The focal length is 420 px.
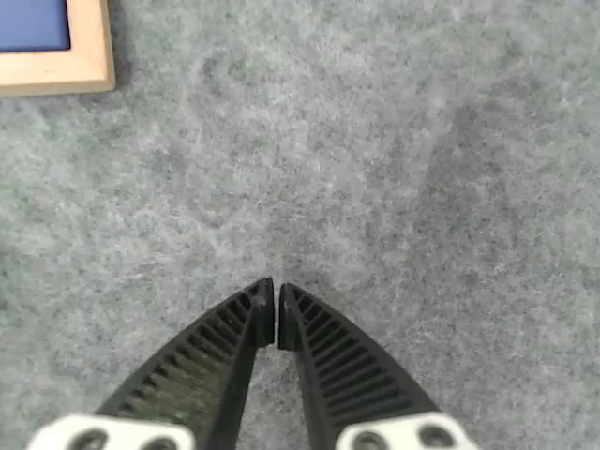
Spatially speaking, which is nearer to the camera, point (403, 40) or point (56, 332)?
point (56, 332)

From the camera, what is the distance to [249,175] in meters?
0.140

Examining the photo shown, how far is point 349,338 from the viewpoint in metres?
0.101

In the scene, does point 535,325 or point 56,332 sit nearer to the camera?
point 56,332

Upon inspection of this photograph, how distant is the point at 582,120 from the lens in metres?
0.160

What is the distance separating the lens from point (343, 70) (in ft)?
0.486

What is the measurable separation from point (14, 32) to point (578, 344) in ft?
0.685

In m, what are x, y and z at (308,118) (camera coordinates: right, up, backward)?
(0.005, 0.034, -0.145)

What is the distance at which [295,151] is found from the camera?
14.3cm

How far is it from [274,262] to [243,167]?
0.107 feet

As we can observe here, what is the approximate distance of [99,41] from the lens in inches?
5.01

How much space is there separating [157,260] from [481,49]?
136mm

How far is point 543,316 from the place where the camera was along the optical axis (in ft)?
0.494

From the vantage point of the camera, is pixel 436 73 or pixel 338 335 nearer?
pixel 338 335

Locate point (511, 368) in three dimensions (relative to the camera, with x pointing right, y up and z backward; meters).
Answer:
(0.074, -0.051, -0.147)

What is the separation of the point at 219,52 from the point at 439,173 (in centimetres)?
8.6

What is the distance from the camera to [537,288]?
0.496 ft

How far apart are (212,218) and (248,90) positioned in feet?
0.147

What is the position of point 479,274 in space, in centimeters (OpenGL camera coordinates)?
(6.4, -1.9, -14.9)

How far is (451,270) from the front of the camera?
5.80 inches

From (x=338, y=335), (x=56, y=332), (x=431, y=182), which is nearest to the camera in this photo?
(x=338, y=335)

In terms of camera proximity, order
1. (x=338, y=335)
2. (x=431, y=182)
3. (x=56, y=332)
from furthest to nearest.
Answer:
1. (x=431, y=182)
2. (x=56, y=332)
3. (x=338, y=335)

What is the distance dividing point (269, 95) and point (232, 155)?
2.4cm
